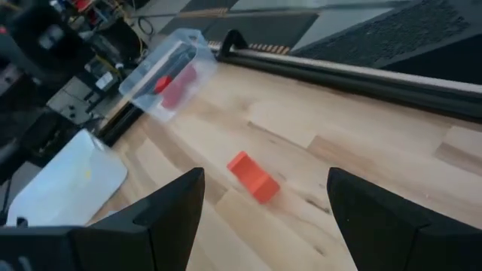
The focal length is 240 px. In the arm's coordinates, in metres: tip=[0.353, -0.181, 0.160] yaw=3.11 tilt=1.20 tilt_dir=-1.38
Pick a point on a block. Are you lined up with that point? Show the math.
Block: at (252, 177)
Going straight down, the gripper lands: below the image
Error right in the image ≈ -0.079 m
Error up in the image ≈ 0.113 m
Image right, in the arm's axes = (cos(yaw), sin(yaw)) = (cos(3.11), sin(3.11)) = (-1.000, 0.032)
Image up, in the arm's axes = (-sin(yaw), cos(yaw)) = (-0.032, -1.000)
Move = error right * image right + error up * image up = -0.079 * (-1.000, 0.032) + 0.113 * (-0.032, -1.000) = (0.075, -0.116) m
New position = tip + move = (0.353, -0.181) + (0.075, -0.116) = (0.428, -0.297) m
Distance to move = sqrt(0.075^2 + (-0.116)^2) = 0.138 m
Lined up (within 0.02 m)? 0.138 >= 0.02, so no
